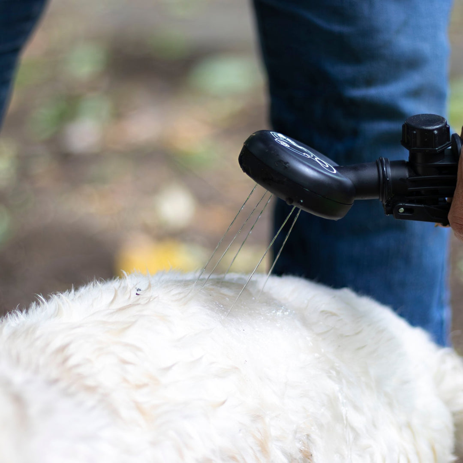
What's the 3D distance the spot at pixel (231, 371) to the black threaded cap seen at (425, 133) in cm? A rough figure will do.
They're about 24 cm apart.
Estimate depth: the black threaded cap seen at (425, 133). Measure in cm. A rough figure will do.
I'd say 66 cm.
Give me the range from the camera to the spot at pixel (231, 371). Measure in cm. A rough figure will do.
Approximately 64 cm.
Find the distance between the spot at pixel (175, 317) and the camera. Measure in cm. A rough figure will do.
The spot at pixel (175, 317) sits about 65 cm away.
In this picture, how far from the camera is the spot at pixel (165, 299) in cm? A rough figure will do.
Around 67 cm.
How far back from the lens is the spot at pixel (172, 314) in cm? A rough figure will do.
Somewhere near 65 cm.
